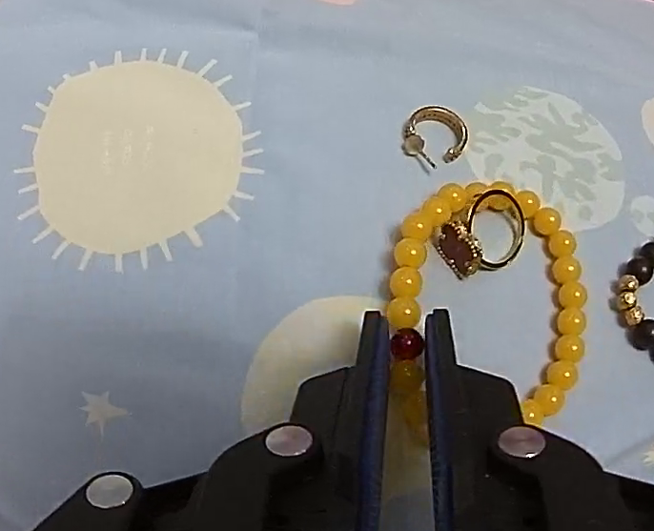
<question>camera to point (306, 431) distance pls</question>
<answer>8.6 centimetres.</answer>
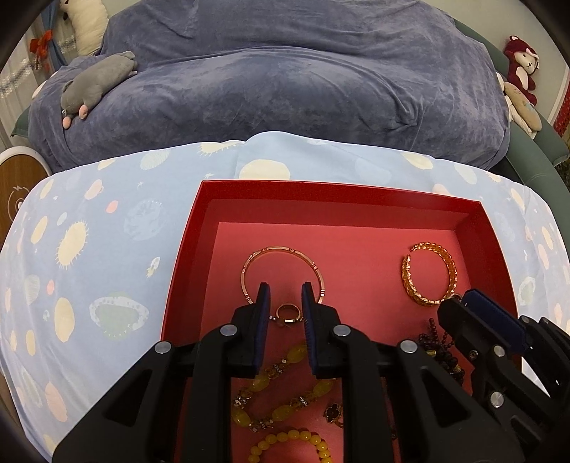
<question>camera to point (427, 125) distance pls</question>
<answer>56.5 centimetres.</answer>
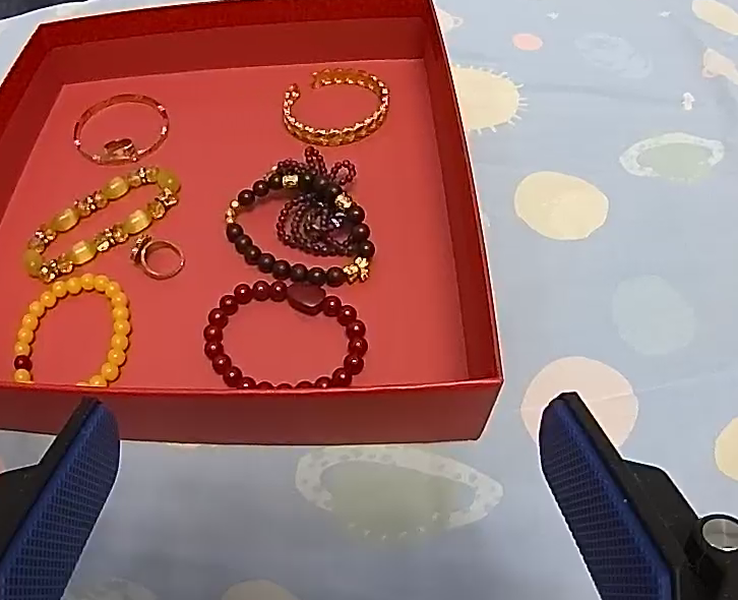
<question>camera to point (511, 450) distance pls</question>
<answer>23.0 centimetres.</answer>
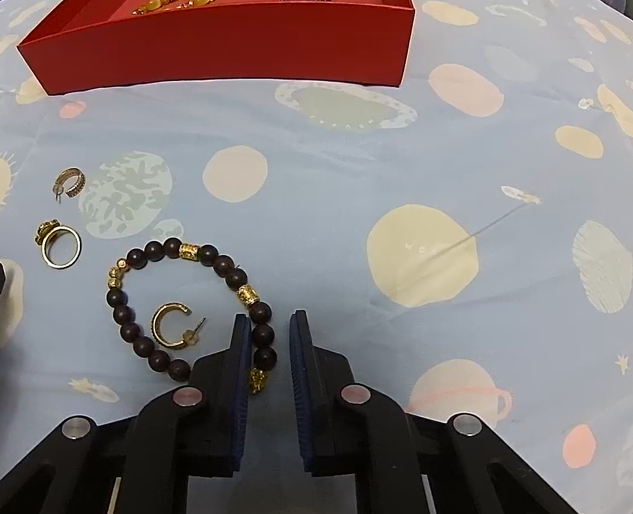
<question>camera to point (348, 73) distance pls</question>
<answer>17.6 centimetres.</answer>
